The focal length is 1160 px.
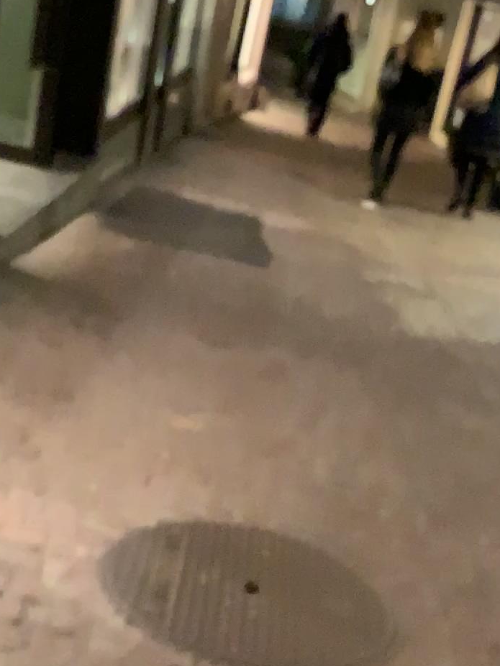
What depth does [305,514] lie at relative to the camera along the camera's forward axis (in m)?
3.23

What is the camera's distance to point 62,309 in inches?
183

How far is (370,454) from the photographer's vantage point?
151 inches

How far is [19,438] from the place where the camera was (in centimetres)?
327

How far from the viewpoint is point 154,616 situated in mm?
2470

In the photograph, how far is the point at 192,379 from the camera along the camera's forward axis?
13.8 ft

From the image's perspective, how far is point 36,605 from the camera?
2.39 metres

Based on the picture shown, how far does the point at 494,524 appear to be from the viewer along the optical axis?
3448 mm
